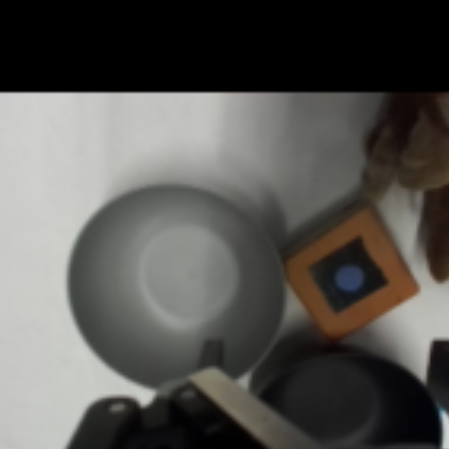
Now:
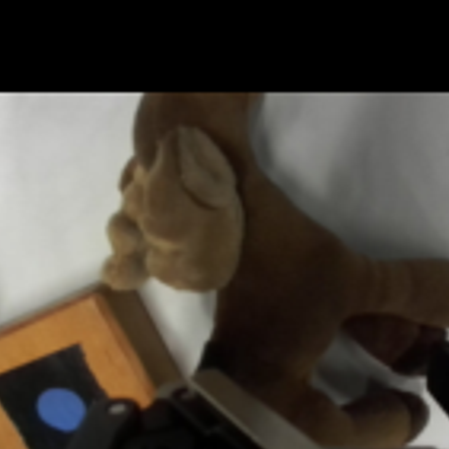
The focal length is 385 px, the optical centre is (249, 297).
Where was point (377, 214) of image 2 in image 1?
out of view
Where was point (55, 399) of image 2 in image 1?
[346, 272]
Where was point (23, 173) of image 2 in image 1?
[297, 150]
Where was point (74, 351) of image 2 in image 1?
[357, 241]
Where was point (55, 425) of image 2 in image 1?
[345, 288]
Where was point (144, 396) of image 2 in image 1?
[396, 259]
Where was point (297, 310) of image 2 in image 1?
out of view
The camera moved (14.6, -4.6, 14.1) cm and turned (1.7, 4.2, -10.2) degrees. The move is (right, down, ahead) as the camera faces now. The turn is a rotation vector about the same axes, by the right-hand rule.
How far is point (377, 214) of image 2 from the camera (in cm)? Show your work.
In image 1: out of view, so can't triangulate
Depth ≈ 18.8 cm
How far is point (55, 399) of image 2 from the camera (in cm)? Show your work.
In image 1: (346, 272)
Lens distortion: small
With the camera's turn undone = (346, 272) rotated by (-1.7, -4.2, 10.2) degrees = (318, 298)
Parallax in x = 318 − 55 = 263 px
Pixels from centre = 318 − 249 = 69 px
Depth = (focal length × move right − pixels from centre × move ahead) ÷ parallax = (385 × 14.6 − 69 × 14.1) ÷ 263 = (5621 − 972.9) ÷ 263 = 4648.1 ÷ 263 = 17.7 cm
